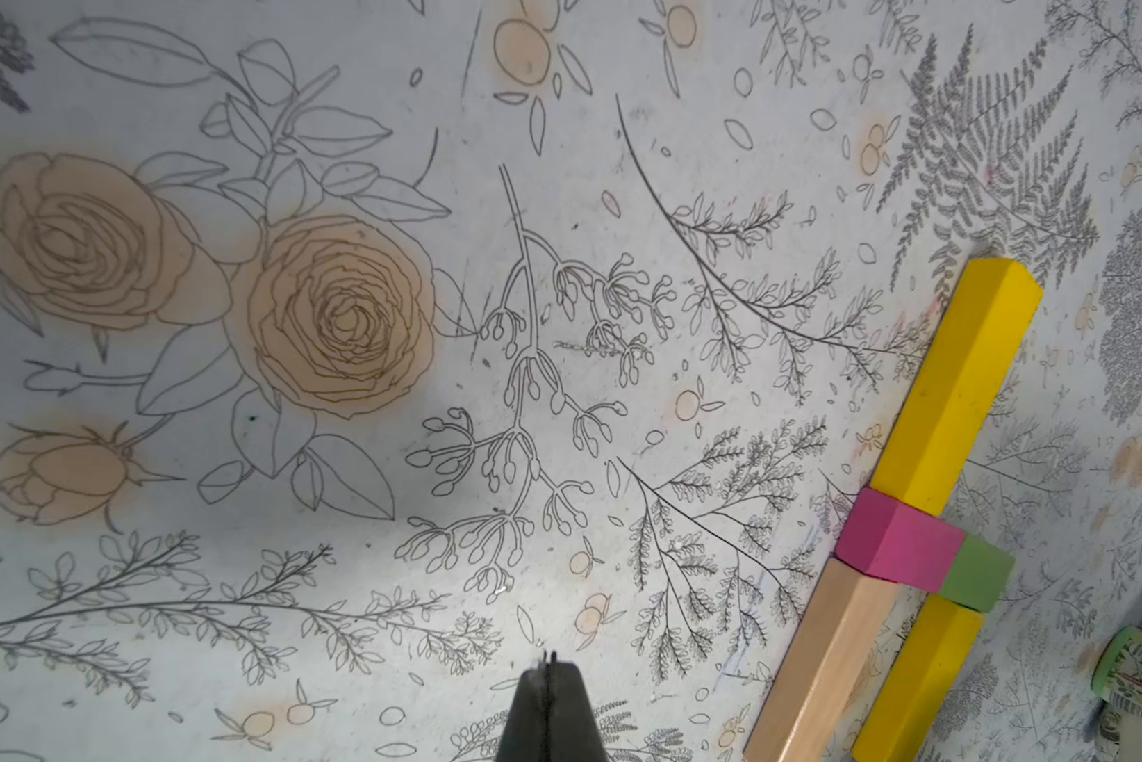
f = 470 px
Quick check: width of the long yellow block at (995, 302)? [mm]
approx. 31 millimetres
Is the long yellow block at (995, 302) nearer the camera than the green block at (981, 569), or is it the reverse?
the long yellow block
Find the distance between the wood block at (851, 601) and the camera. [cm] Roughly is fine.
approx. 19 centimetres
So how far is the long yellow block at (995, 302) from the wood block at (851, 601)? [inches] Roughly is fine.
approx. 5 inches
